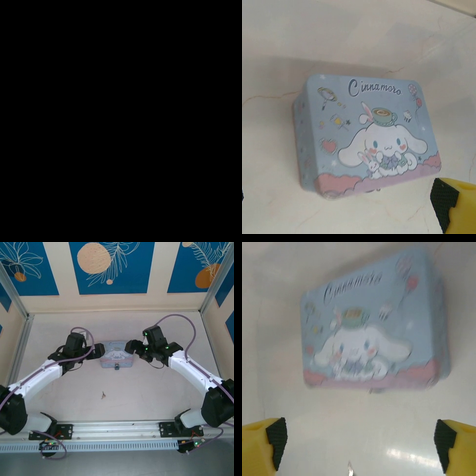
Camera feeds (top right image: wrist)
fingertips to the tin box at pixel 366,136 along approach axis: 11.2 cm.
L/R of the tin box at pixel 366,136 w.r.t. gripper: Right.
